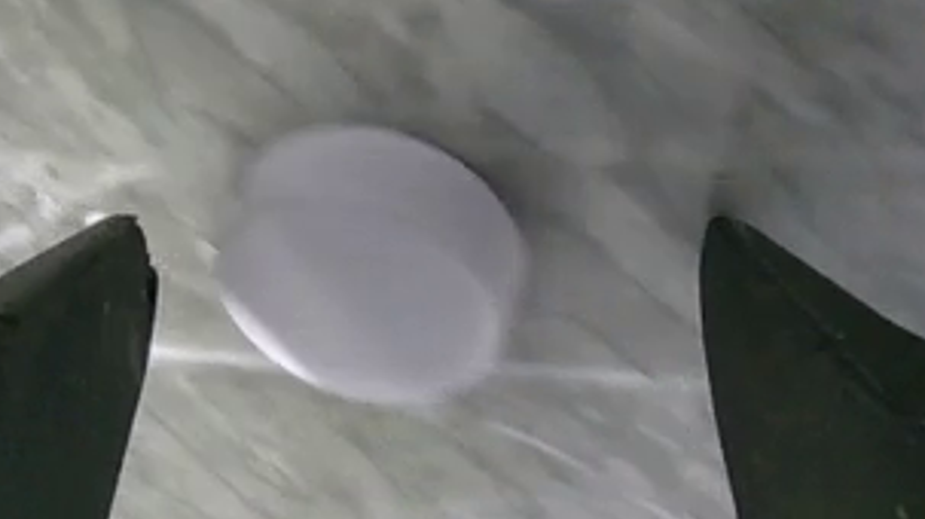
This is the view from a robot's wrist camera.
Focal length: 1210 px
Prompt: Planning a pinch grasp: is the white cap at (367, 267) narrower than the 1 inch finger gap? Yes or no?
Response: No

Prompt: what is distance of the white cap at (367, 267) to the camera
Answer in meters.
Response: 0.168 meters

